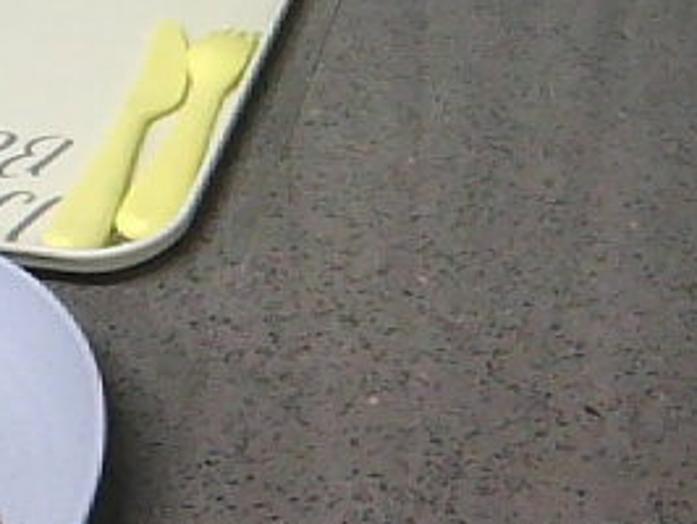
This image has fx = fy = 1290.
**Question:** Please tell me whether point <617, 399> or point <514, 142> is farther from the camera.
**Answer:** point <514, 142>

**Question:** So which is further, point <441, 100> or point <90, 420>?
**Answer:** point <441, 100>

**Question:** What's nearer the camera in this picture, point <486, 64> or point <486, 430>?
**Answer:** point <486, 430>

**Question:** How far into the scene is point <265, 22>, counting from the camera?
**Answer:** 0.578 m

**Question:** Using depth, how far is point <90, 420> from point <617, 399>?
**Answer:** 0.159 m

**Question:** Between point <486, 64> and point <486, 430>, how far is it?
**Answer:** 0.219 m

